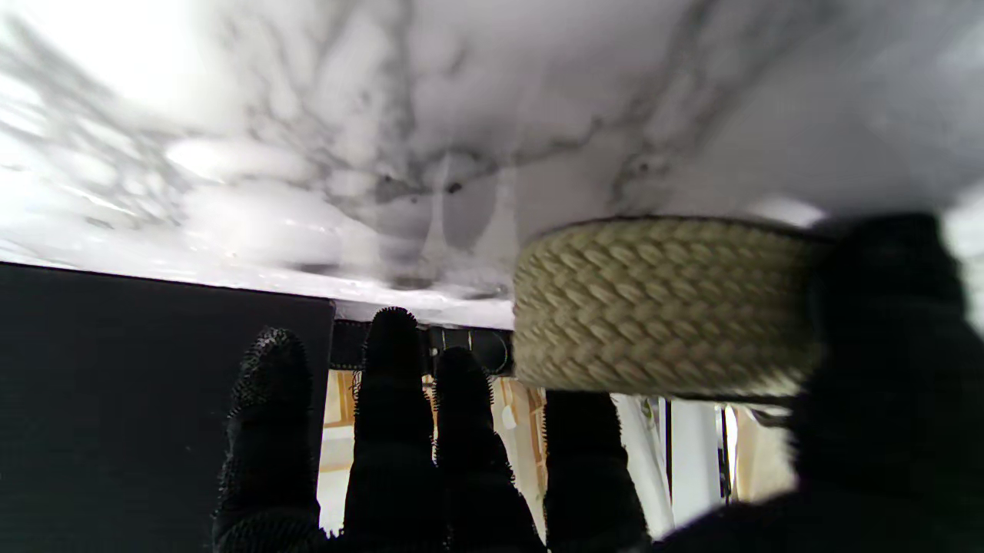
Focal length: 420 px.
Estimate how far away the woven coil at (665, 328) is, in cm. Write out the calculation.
Physical span ≈ 3.1 cm
Endpoints: (664, 395), (669, 218)
Span in pixels = √((669 - 664)² + (395 - 218)²) = 177 px
Distance = focal length · physical span / span in pixels = 420 · 3.1 / 177 = 7.4 cm
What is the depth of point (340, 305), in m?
0.204
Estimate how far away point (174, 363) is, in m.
0.151
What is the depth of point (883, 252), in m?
0.063
